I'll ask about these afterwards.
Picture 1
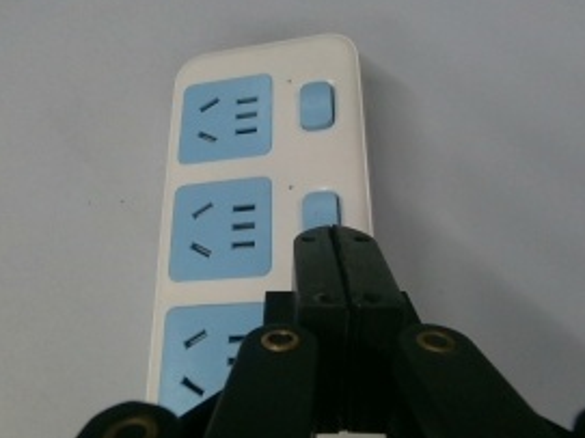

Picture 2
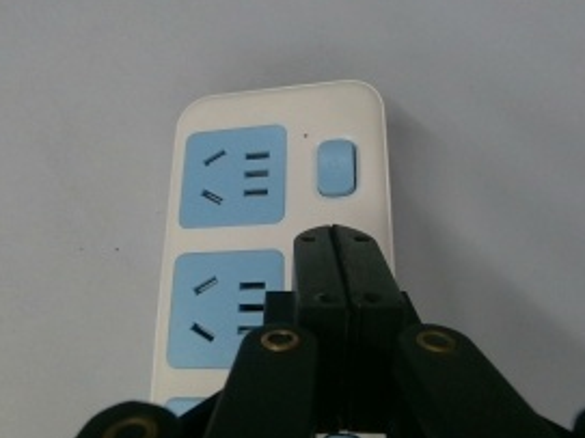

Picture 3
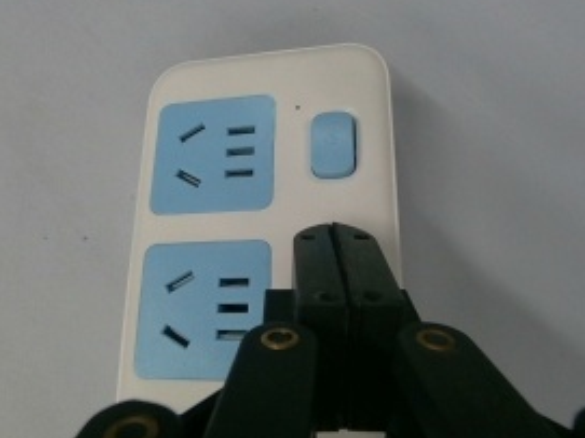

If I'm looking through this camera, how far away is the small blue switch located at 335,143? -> 0.121 meters
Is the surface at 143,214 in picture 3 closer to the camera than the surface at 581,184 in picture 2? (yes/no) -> Yes
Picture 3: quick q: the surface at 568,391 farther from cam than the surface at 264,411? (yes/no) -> Yes
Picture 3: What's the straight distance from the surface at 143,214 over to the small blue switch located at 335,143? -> 0.055 meters
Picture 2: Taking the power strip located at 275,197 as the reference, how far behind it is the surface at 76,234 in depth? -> 0.045 meters
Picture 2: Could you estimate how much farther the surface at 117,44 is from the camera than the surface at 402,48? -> 0.033 meters
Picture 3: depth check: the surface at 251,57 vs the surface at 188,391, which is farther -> The surface at 251,57
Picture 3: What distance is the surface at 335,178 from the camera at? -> 0.119 meters
